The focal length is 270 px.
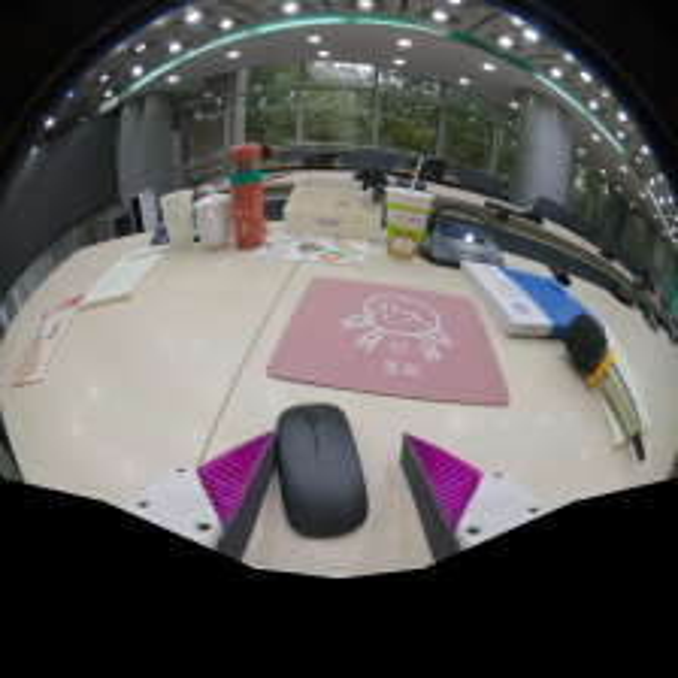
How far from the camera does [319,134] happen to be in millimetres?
3646

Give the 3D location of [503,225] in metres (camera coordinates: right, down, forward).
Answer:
(1.095, -0.750, 1.392)

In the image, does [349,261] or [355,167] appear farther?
[355,167]

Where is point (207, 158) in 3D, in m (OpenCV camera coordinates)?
(-2.406, -3.264, 3.509)

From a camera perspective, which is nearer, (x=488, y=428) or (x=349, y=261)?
(x=488, y=428)

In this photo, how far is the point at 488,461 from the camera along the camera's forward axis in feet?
0.61

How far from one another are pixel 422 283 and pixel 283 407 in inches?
12.23

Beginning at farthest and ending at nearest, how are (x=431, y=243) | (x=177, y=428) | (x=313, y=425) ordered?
(x=431, y=243)
(x=177, y=428)
(x=313, y=425)

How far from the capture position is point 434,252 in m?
0.48

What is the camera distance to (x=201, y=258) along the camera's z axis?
0.47 m

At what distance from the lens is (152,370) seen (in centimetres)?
24.5

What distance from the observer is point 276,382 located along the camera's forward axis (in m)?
0.25

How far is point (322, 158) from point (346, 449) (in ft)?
9.21

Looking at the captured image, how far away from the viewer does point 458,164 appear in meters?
3.78

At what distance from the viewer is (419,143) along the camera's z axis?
3.65m

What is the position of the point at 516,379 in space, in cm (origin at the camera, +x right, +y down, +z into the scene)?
(20.9, 4.9, 26.0)

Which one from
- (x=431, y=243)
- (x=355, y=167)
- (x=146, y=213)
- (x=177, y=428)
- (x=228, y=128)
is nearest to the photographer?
(x=177, y=428)

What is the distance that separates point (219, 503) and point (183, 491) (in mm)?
16

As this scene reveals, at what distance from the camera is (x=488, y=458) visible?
0.616ft

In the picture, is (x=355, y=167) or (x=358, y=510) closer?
(x=358, y=510)

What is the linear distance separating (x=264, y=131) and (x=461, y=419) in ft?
17.37

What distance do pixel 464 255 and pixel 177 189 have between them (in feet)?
18.06

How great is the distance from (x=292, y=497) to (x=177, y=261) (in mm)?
530
